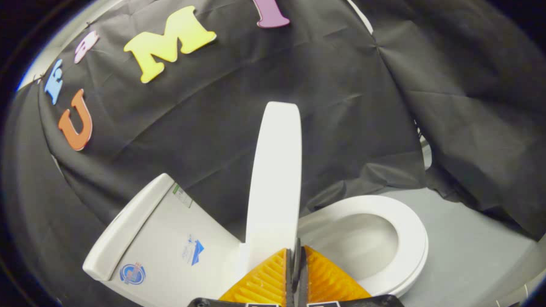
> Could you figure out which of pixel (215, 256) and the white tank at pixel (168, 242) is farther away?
From the camera's viewpoint, the farther of pixel (215, 256) and the white tank at pixel (168, 242) is pixel (215, 256).
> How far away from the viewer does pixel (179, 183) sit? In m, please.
Pixel (179, 183) lies at roughly 0.960m from the camera.
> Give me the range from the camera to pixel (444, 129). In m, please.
The estimated depth of pixel (444, 129) from the camera is 0.580m.
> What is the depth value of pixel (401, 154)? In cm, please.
Looking through the camera, pixel (401, 154) is about 97.8cm away.
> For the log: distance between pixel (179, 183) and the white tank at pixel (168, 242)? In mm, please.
Pixel (179, 183) and the white tank at pixel (168, 242) sit about 705mm from each other.
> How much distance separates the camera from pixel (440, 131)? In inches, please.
From where the picture was taken, pixel (440, 131) is about 23.9in away.
